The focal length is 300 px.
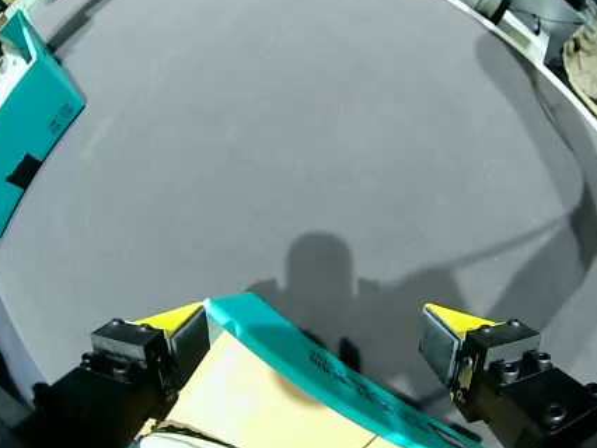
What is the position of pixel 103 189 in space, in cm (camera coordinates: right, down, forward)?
(-26.7, -4.1, 33.9)

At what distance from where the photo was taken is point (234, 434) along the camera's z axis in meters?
0.27

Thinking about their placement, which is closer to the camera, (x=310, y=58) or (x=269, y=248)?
(x=269, y=248)

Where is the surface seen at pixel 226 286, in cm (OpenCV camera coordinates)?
(-7.9, 6.8, 31.4)

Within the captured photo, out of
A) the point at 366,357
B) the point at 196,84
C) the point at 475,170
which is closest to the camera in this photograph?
the point at 366,357

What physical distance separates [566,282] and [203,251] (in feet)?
1.65

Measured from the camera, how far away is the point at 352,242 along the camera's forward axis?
32.1cm

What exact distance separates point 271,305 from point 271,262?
1.85 inches

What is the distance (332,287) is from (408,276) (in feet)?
0.28

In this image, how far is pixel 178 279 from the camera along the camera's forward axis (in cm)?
31.6

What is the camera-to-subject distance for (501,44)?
15.07 inches

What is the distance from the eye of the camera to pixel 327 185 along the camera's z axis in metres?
0.33

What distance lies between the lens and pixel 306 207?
0.33 meters

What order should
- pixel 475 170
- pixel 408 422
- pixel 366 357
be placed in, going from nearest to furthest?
pixel 408 422 < pixel 366 357 < pixel 475 170

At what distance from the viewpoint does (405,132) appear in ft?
1.13

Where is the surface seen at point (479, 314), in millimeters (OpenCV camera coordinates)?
(216, 114, 300)

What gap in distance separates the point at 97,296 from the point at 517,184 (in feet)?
1.92

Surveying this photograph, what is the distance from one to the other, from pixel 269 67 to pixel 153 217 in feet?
0.82

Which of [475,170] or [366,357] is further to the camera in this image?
[475,170]

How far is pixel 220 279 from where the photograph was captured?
1.036ft

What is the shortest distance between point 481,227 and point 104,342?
0.38m

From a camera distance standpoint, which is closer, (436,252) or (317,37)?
(436,252)

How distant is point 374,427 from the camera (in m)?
0.16
